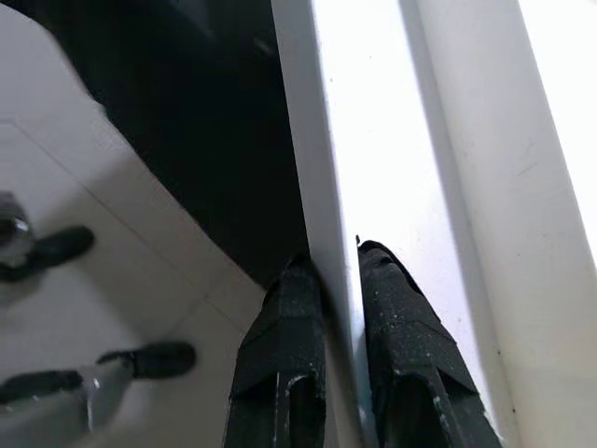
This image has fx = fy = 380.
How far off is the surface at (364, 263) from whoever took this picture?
8.2 centimeters or so.
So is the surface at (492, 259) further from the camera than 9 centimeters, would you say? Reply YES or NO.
YES
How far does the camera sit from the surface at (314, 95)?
The camera is 7.9 centimeters from the surface at (314, 95).
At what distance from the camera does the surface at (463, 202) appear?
Close to 16.3 centimeters.
